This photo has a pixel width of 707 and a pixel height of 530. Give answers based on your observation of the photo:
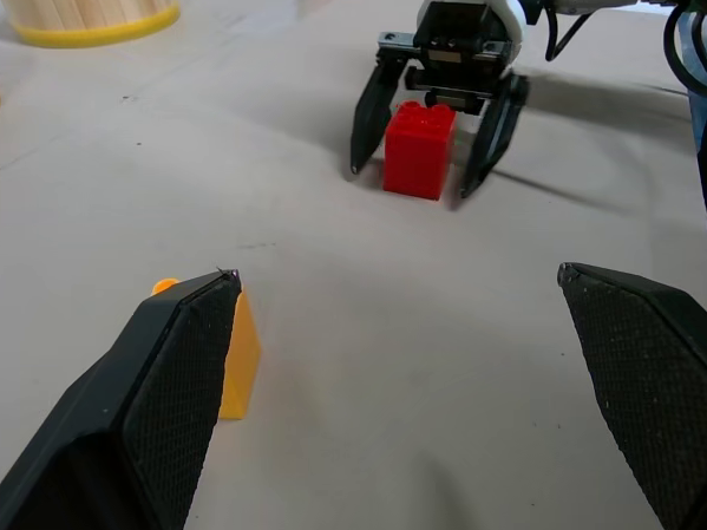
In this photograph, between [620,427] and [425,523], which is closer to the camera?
[620,427]

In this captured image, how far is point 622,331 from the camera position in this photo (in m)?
0.079

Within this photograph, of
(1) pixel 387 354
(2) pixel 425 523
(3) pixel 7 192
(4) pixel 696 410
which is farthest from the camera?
(3) pixel 7 192

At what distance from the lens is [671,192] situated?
0.255 m

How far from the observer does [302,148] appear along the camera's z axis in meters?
0.290

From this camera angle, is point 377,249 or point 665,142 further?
point 665,142

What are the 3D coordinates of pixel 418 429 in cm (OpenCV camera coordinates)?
(2.2, 5.6, 15.8)

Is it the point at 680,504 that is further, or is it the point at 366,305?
the point at 366,305

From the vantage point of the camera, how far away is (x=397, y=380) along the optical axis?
172 mm

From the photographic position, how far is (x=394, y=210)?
24.4cm

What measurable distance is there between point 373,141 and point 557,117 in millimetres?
141

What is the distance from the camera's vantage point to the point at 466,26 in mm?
233

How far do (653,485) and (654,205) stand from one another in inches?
8.71

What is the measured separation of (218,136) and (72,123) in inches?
4.30

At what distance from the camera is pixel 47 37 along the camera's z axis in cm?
41.3

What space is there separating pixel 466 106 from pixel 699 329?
0.737ft

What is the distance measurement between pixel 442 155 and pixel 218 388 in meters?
0.175

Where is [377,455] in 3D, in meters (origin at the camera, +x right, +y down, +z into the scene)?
(0.008, 0.062, 0.152)

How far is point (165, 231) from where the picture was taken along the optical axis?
0.236m

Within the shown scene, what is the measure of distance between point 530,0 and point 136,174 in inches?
9.87

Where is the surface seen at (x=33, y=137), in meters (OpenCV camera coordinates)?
(-0.211, -0.084, 0.305)

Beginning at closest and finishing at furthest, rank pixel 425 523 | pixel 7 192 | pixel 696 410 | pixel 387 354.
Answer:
pixel 696 410
pixel 425 523
pixel 387 354
pixel 7 192

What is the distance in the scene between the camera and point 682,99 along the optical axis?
333mm
